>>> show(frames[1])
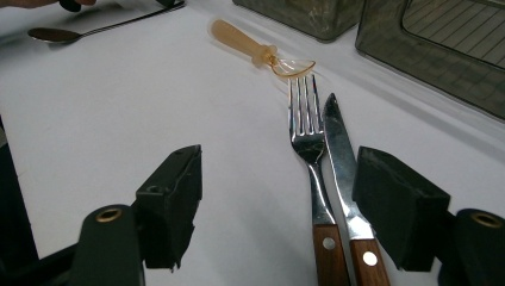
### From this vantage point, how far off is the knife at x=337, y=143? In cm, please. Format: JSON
{"result_cm": 16.4}

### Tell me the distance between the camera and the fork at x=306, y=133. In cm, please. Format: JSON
{"result_cm": 17.5}

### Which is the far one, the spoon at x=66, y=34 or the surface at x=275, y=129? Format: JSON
{"result": "spoon at x=66, y=34"}

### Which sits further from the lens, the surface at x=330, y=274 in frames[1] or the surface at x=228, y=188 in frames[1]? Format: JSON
{"result": "surface at x=228, y=188 in frames[1]"}

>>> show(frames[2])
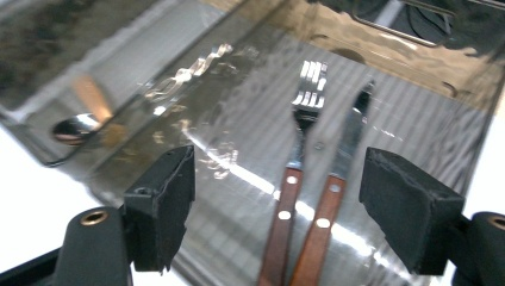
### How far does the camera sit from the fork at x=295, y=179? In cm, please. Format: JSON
{"result_cm": 20.2}

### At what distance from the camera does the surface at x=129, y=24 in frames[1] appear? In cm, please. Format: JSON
{"result_cm": 31.9}

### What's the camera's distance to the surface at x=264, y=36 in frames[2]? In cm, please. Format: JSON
{"result_cm": 21.9}

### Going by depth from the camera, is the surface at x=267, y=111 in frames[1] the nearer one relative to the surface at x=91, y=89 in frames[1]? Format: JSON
{"result": true}

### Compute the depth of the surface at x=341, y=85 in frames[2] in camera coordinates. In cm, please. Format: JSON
{"result_cm": 24.7}

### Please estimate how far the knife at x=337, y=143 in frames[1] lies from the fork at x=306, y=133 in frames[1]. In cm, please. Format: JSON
{"result_cm": 2.1}

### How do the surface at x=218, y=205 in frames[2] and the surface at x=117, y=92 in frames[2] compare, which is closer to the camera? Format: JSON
{"result": "surface at x=218, y=205 in frames[2]"}

